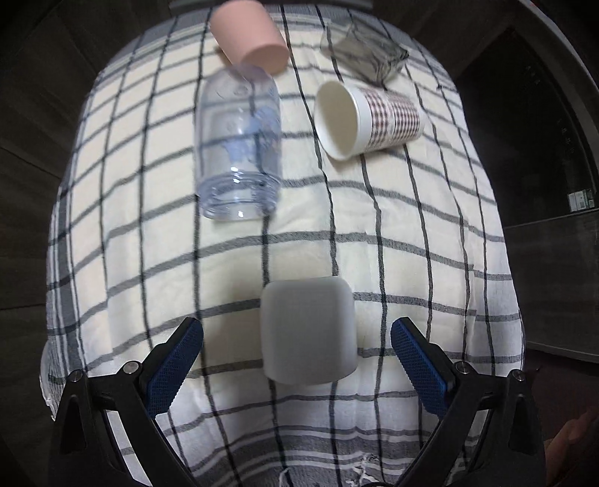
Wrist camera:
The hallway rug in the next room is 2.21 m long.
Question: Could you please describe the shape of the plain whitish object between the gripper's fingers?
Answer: It looks roughly square with rounded corners.

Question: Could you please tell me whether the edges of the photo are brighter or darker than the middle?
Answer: The edges of the photo are mostly darker than the middle.

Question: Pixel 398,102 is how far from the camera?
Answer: 15.5 centimeters

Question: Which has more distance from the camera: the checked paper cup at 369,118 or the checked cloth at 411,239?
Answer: the checked cloth

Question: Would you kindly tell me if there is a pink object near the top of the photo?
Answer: Yes, there is a pink object near the top of the photo.

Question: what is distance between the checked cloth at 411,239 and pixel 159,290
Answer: 24.2 centimeters

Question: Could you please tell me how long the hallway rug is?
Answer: 2.21 m

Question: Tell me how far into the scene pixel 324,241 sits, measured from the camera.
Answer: 19.4 centimeters

